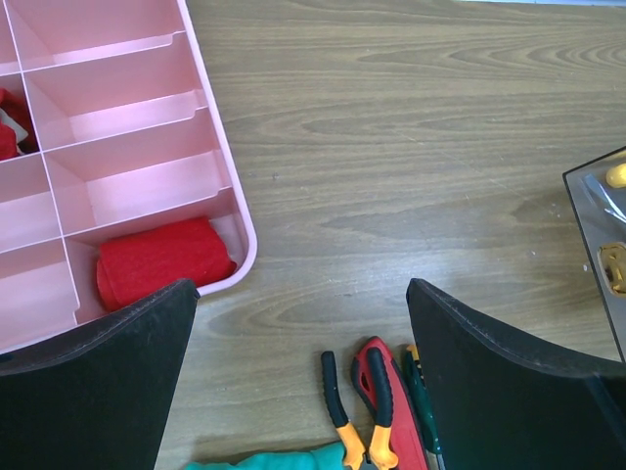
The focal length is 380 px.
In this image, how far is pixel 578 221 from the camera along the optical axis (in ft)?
0.97

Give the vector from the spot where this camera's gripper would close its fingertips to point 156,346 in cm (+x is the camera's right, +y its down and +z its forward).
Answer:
(-4.1, 1.3, -3.5)

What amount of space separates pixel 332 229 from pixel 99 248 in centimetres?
18.5

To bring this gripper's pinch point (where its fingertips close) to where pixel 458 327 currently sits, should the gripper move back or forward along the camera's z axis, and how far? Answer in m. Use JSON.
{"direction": "back", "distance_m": 0.052}

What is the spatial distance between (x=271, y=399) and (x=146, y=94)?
0.913 feet

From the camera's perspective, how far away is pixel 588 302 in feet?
1.22

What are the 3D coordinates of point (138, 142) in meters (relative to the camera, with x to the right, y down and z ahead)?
(-0.131, -0.072, 0.281)

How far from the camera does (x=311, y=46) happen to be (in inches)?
14.58

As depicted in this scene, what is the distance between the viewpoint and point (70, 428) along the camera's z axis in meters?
0.07

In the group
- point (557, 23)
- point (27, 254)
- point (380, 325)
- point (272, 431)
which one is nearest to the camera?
point (27, 254)

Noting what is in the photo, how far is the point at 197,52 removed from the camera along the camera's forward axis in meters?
0.26

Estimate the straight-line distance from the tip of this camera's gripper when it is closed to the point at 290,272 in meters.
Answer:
0.18

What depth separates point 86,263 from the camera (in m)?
0.26

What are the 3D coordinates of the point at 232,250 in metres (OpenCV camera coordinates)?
(-0.070, 0.009, 0.322)

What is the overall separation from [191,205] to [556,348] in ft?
0.77

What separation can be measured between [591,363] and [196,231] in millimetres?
255

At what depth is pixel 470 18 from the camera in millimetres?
404

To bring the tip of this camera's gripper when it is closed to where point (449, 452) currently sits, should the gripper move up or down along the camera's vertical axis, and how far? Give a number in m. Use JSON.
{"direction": "down", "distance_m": 0.040}

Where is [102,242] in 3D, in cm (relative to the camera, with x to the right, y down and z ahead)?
(-15.3, 0.2, 27.2)

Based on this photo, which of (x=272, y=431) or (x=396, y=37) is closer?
(x=272, y=431)

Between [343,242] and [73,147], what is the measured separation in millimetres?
218

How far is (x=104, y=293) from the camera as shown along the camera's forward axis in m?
0.25

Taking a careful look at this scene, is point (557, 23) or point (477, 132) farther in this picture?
point (557, 23)

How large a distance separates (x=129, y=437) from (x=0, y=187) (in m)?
0.27

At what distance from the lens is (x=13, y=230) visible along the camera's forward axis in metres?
0.30

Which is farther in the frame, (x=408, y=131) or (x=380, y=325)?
(x=408, y=131)

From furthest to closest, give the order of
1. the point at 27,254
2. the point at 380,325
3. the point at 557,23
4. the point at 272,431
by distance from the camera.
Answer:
the point at 557,23 > the point at 380,325 > the point at 272,431 > the point at 27,254
